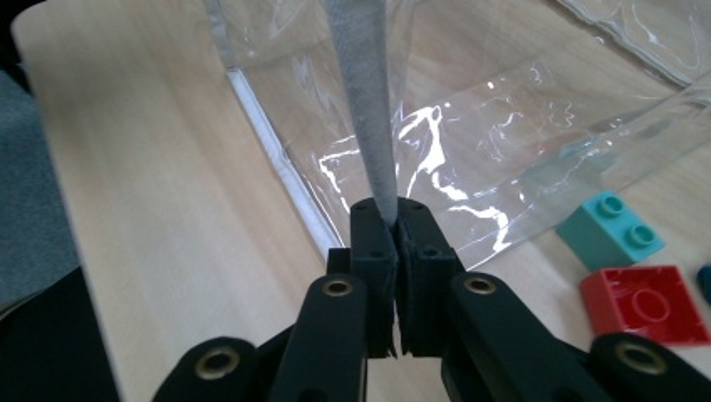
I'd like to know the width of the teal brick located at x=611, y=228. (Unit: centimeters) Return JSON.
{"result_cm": 3.1}
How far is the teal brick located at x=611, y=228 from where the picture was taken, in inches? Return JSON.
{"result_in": 6.4}
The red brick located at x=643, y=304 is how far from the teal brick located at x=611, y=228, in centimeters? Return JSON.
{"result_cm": 3.5}
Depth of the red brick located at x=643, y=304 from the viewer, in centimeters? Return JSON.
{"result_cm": 15.9}
